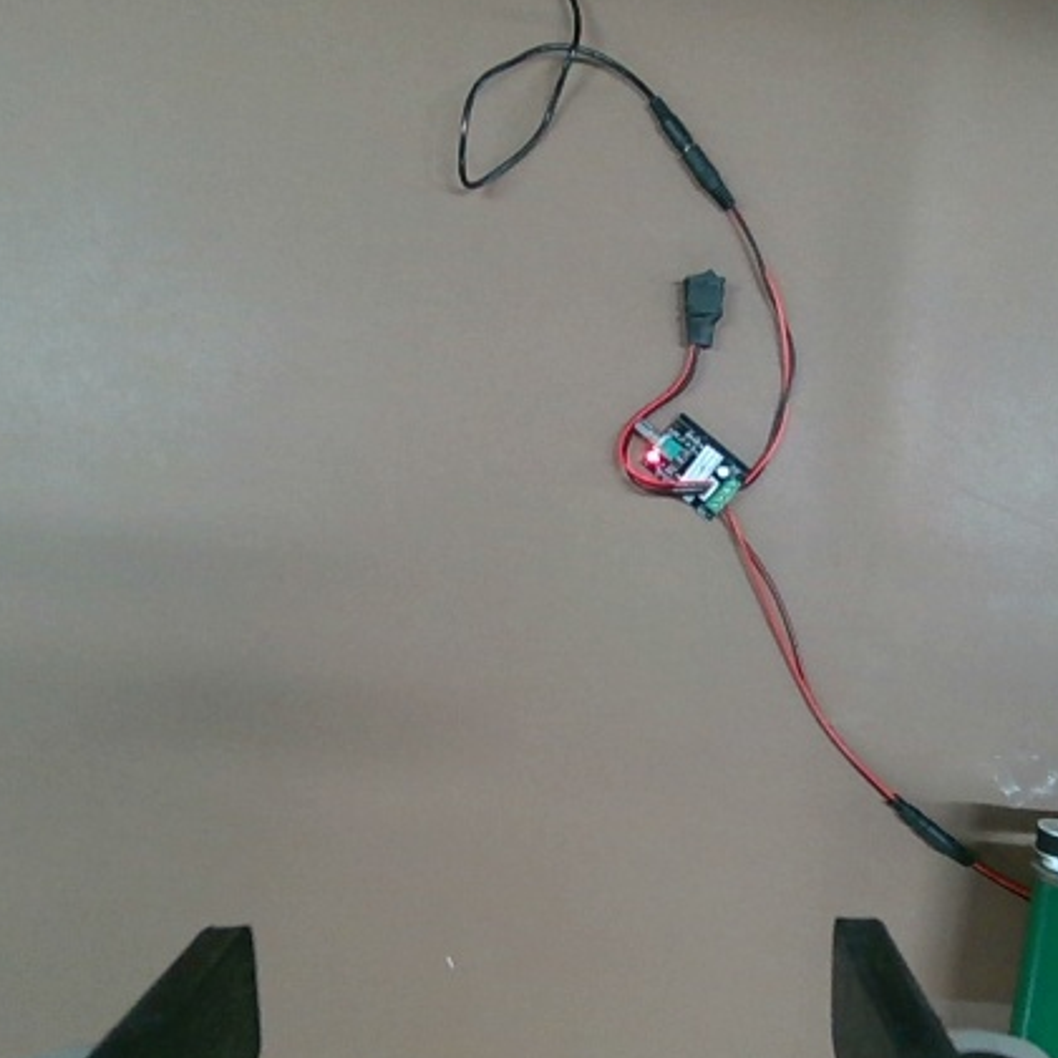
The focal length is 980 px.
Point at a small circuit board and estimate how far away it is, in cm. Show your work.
Location: (691, 457)
Edges: (660, 437), (731, 496)
Apparent size = √((731 − 660)² + (496 − 437)²) = 92 px
Actual size ≈ 5.0 cm
Distance from the camera = focal length × actual size ÷ apparent size = 980 × 5.0 ÷ 92 = 53.3 cm
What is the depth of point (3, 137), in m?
0.500
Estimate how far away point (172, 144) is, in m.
0.504
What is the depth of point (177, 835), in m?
0.539
